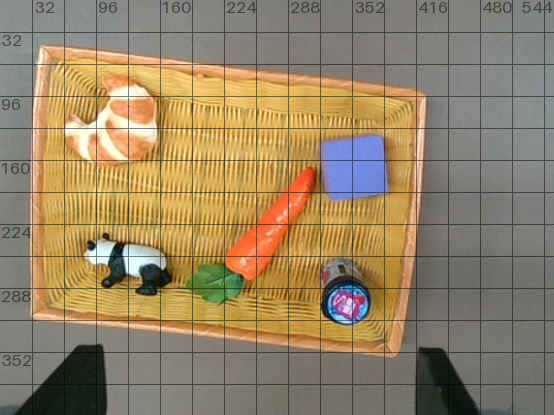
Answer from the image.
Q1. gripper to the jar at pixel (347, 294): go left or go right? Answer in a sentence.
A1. Horizontally, the jar at pixel (347, 294) is offset from the gripper to the right.

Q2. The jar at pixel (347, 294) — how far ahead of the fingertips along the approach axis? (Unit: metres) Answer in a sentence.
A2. For the fingertips to be even with the jar at pixel (347, 294), the arm must advance 0.359 metres.

